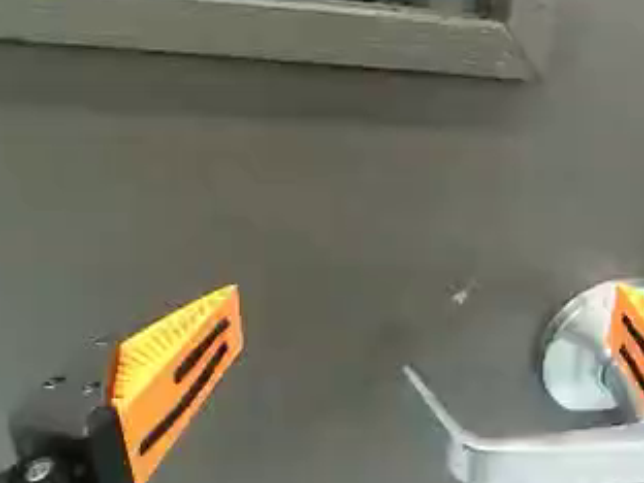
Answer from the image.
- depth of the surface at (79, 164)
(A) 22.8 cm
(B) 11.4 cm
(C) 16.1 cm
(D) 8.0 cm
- A
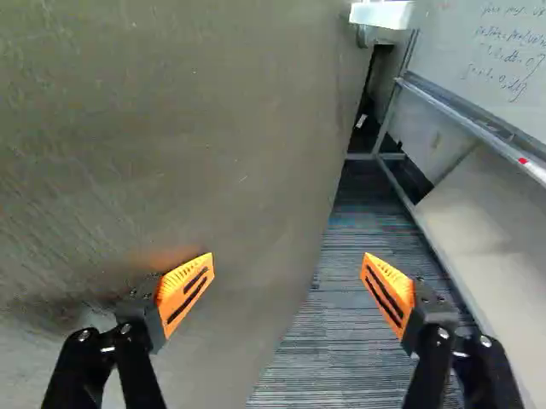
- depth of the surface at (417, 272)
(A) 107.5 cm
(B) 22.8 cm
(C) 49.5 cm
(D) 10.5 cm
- A
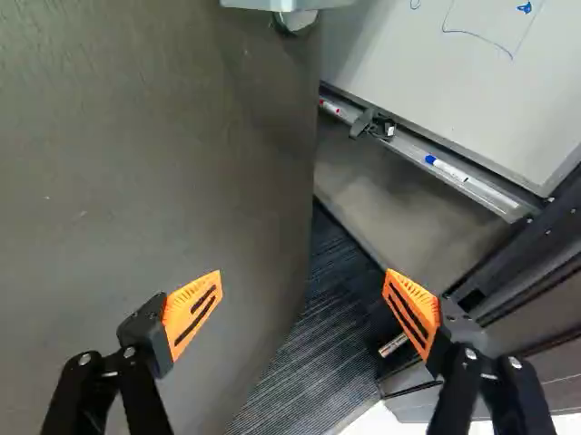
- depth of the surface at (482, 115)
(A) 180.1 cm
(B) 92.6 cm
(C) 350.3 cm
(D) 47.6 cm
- D
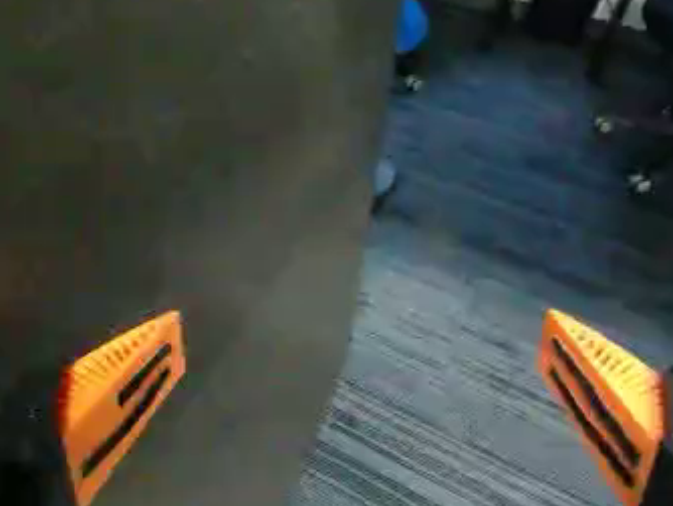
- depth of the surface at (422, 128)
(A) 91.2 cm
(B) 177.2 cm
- B
